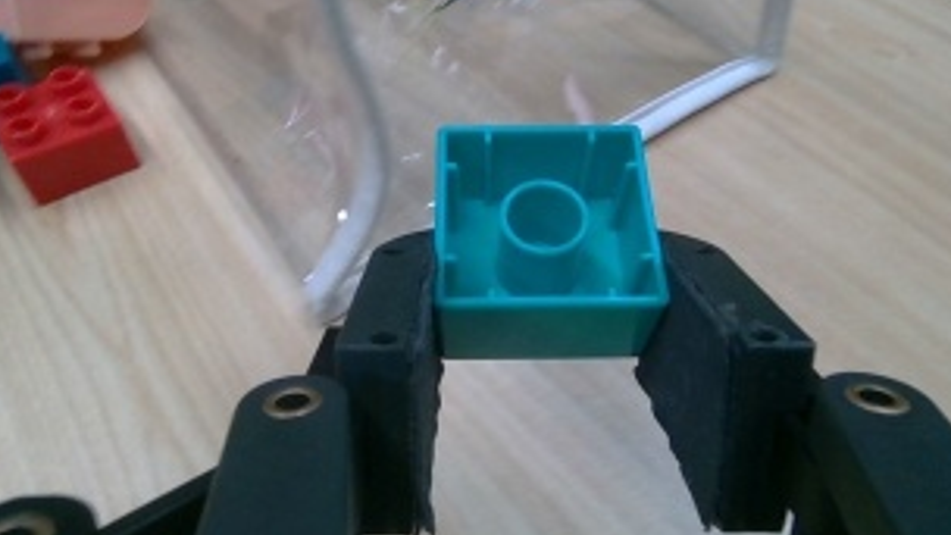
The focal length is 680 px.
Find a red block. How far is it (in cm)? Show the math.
Location: (54, 120)
Edges: (37, 84), (84, 187)
Apparent size = √((84 - 37)² + (187 - 84)²) = 113 px
Actual size ≈ 3.5 cm
Distance from the camera = focal length · actual size / apparent size = 680 · 3.5 / 113 = 21.1 cm
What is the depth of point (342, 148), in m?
0.225
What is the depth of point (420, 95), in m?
0.244
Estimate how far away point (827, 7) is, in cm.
30.1
